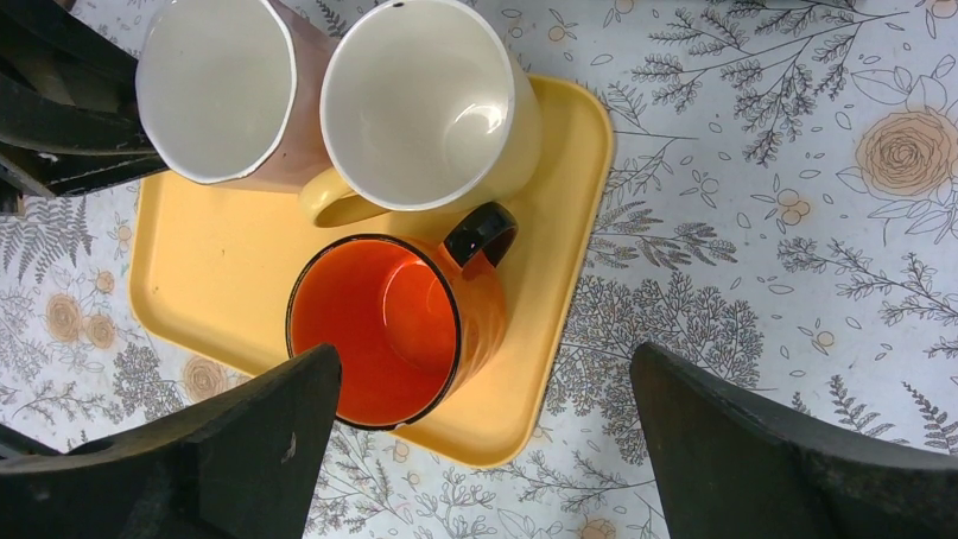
Q: fingers to the yellow tray seen at (226, 243) how far
Answer in a sentence.
A: The yellow tray seen at (226, 243) lies roughly 0.27m from the fingertips.
Q: If the gripper were to line up with the orange cup seen at (397, 297), would it shift left or right? Answer in a sentence.
A: To reach the orange cup seen at (397, 297), the hand has to go left.
Q: Along the tool's pointing axis, how far past the tip is the orange cup seen at (397, 297)? Answer in a sentence.
A: Counting only the direction the gripper points, the orange cup seen at (397, 297) is ahead of the jaw tips by 0.11m.
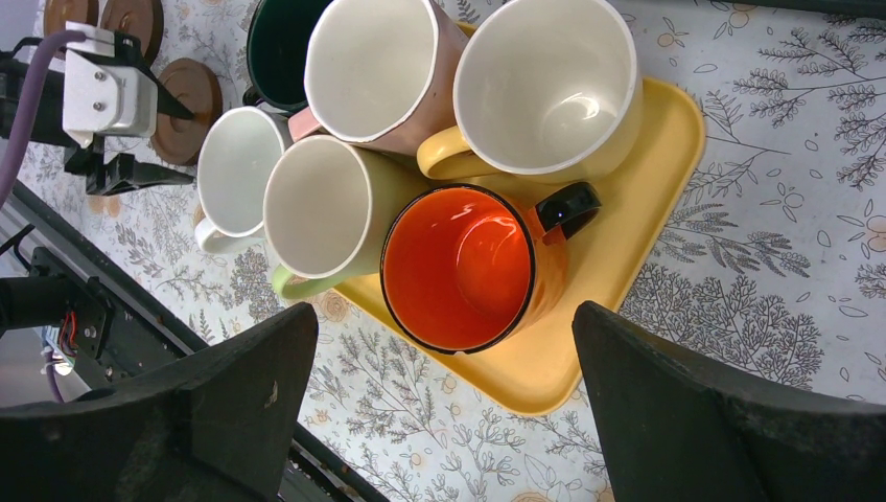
Q: fingers to the yellow tray seen at (525, 371) how far
Answer in a sentence.
A: The yellow tray seen at (525, 371) lies roughly 0.17m from the fingertips.
Q: If the gripper were to line up with the orange ceramic mug seen at (474, 261), would it shift left or right? Answer in a sentence.
A: To reach the orange ceramic mug seen at (474, 261), the hand has to go right.
Q: Along the tool's pointing axis, how far past the tip is the orange ceramic mug seen at (474, 261)? Answer in a sentence.
A: Counting only the direction the gripper points, the orange ceramic mug seen at (474, 261) is ahead of the jaw tips by 0.11m.
